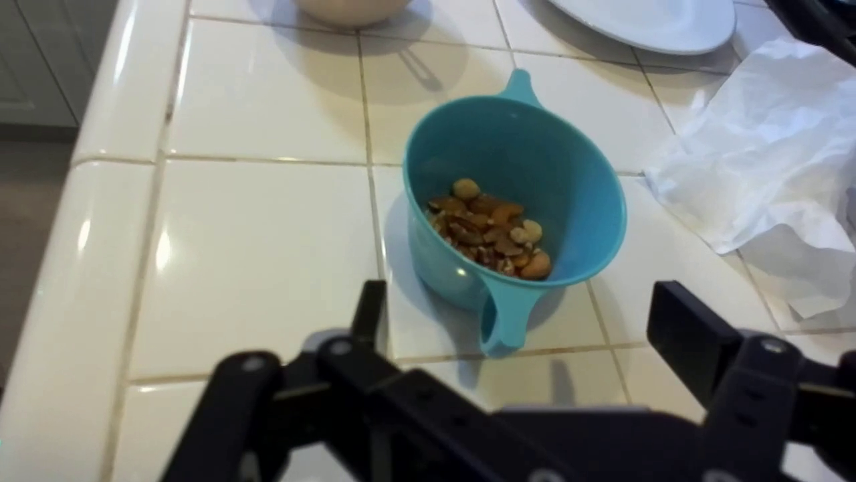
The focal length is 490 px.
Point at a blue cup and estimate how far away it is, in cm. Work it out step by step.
Location: (582, 193)
Opposite edges: (421, 280), (579, 130)
Size in the image = sqrt((579 - 421)^2 + (280 - 130)^2) = 218 px
True size ≈ 10.0 cm
Depth = focal length * true size / size in the image = 490 * 10.0 / 218 = 22.5 cm
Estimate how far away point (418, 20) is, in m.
0.350
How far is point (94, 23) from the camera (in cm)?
97.5
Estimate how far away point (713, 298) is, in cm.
27.6
